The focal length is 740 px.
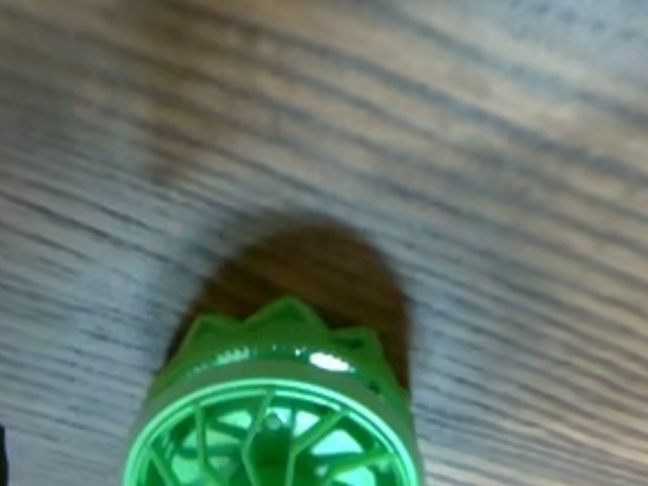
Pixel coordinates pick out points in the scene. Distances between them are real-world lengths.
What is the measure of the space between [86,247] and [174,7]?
4.7 cm

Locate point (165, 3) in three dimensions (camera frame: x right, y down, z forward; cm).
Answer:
(-2.5, -3.8, 11.4)

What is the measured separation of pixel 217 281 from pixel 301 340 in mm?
20

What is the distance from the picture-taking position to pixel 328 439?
123 millimetres

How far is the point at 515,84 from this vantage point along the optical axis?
0.386 feet

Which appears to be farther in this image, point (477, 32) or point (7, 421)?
point (7, 421)

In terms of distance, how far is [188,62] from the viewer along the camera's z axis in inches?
4.66

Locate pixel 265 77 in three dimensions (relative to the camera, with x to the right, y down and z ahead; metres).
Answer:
(-0.010, -0.027, 0.119)

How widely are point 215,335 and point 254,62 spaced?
4.8 cm

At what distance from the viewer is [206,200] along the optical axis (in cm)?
12.9

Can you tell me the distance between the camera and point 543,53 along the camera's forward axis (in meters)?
0.12

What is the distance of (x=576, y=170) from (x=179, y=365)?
76 mm

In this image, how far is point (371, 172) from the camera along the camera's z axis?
0.413ft

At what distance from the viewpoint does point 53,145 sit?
0.413 ft

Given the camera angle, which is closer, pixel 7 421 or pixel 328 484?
pixel 328 484

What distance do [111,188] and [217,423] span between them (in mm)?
44

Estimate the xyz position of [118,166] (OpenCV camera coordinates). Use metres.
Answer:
(-0.035, -0.013, 0.127)

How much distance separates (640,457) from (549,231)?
0.188 ft

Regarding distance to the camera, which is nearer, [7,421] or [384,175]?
[384,175]

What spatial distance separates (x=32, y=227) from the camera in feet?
0.44

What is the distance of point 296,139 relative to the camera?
0.405 ft
